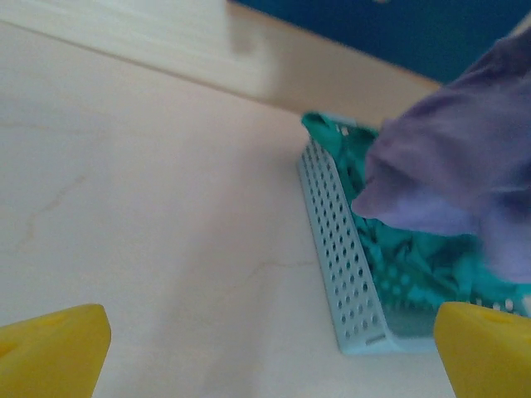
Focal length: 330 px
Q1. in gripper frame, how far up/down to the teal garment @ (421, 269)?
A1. The gripper's vertical error to the teal garment @ (421, 269), expressed in its own frame, is 5.9 in down.

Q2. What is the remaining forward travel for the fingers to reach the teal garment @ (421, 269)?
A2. Measured along the approach axis, the fingertips are short of the teal garment by 8.5 in.

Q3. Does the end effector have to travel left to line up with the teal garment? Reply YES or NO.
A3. NO

